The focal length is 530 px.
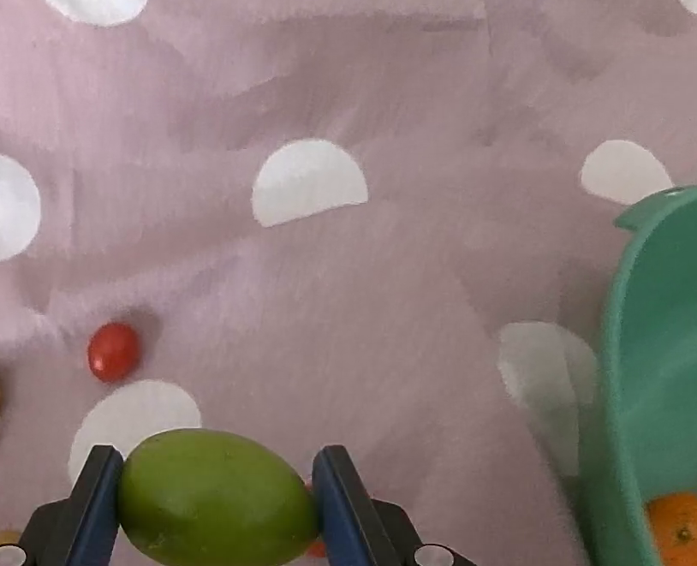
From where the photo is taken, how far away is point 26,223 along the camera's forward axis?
0.911ft

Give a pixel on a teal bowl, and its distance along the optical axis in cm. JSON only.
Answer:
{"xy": [651, 283], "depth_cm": 17.5}

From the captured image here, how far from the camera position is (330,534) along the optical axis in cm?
9.9

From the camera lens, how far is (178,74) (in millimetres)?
266

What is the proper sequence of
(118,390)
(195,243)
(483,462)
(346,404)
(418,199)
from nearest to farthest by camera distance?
(483,462), (346,404), (118,390), (195,243), (418,199)

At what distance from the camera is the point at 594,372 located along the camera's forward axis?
0.210m

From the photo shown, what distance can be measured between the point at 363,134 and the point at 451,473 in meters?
0.202

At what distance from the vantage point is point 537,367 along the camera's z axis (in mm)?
200

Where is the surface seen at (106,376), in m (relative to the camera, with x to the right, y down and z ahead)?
(-0.119, 0.046, 0.239)

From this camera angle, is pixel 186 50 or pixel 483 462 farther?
pixel 186 50

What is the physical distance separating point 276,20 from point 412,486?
234mm

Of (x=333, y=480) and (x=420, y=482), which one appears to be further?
(x=420, y=482)

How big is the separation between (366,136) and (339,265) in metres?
0.096

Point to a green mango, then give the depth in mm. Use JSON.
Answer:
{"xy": [217, 502], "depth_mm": 95}

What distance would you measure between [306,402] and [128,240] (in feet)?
0.485

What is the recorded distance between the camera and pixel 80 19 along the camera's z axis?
0.775 feet

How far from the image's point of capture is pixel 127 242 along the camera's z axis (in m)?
0.287

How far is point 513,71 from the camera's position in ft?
0.961

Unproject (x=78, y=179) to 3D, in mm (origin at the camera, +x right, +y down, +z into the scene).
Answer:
(-161, -66, 287)
